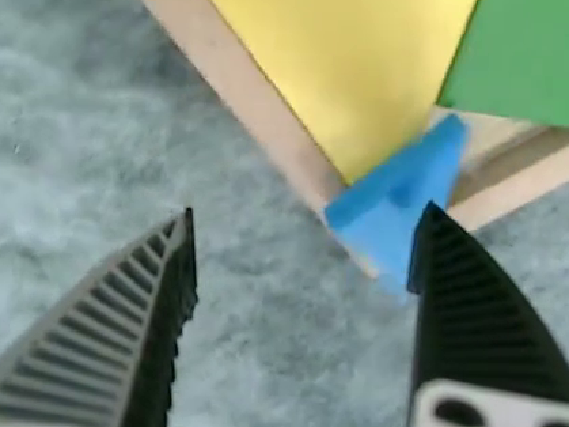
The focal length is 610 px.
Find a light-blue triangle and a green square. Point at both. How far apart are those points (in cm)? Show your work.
Light-blue triangle: at (374, 216), depth ≈ 13.2 cm
Green square: at (564, 12), depth ≈ 11.7 cm
Difference in the image plane ≈ 5.3 cm
Depth difference = 13.2 − 11.7 = 1.5 cm
Distance = √(difference in the image plane² + depth difference²) = √(5.3² + 1.5²) = 5.5 cm
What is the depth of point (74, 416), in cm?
7.7
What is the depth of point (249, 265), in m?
0.159
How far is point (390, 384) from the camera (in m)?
0.190
